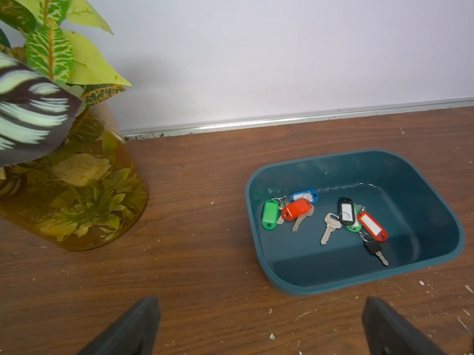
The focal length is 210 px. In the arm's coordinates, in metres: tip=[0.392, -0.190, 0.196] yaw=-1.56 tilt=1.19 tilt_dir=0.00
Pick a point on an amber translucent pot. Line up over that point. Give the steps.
Amber translucent pot: pixel (83, 189)
Going straight down, the gripper lands at: (250, 347)
Offset right in the image ≈ -0.193 m
Offset up in the image ≈ 0.128 m
Image right, in the arm's axes = (cos(yaw), sin(yaw)) = (cos(-1.56), sin(-1.56)) = (0.011, -1.000)
Image up, in the arm's axes = (-sin(yaw), cos(yaw)) = (1.000, 0.011)
Move = offset right * image right + offset up * image up = -0.193 * (0.011, -1.000) + 0.128 * (1.000, 0.011) = (0.126, 0.194) m
Goal = tip + move = (0.392, -0.190) + (0.126, 0.194) = (0.518, 0.004) m
Distance to move = sqrt(0.126^2 + 0.194^2) = 0.231 m
Lined up to begin with (within 0.02 m)? 0.231 >= 0.02, so no
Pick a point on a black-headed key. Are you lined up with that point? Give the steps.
Black-headed key: pixel (374, 247)
Going straight down, the gripper lands at: (250, 347)
Offset right in the image ≈ 0.170 m
Offset up in the image ≈ 0.105 m
Image right, in the arm's axes = (cos(yaw), sin(yaw)) = (cos(-1.56), sin(-1.56)) = (0.011, -1.000)
Image up, in the arm's axes = (-sin(yaw), cos(yaw)) = (1.000, 0.011)
Move = offset right * image right + offset up * image up = 0.170 * (0.011, -1.000) + 0.105 * (1.000, 0.011) = (0.107, -0.169) m
Goal = tip + move = (0.392, -0.190) + (0.107, -0.169) = (0.499, -0.359) m
Distance to move = sqrt(0.107^2 + (-0.169)^2) = 0.200 m
Lined up (within 0.02 m)? 0.200 >= 0.02, so no
